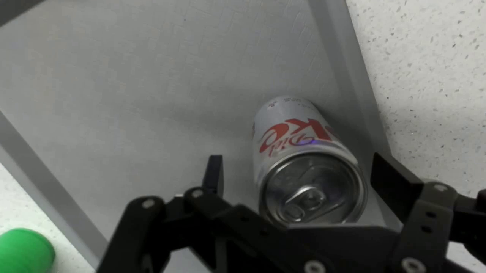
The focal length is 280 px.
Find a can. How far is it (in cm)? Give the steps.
Location: (313, 190)
Endpoints: (253, 163), (354, 156)
Span in pixels = √((354 − 253)² + (163 − 156)²) = 101 px
Real span ≈ 5.1 cm
Depth = focal length × real span / span in pixels = 280 × 5.1 / 101 = 14.1 cm
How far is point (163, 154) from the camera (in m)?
0.248
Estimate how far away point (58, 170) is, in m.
0.258
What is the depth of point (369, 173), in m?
0.245
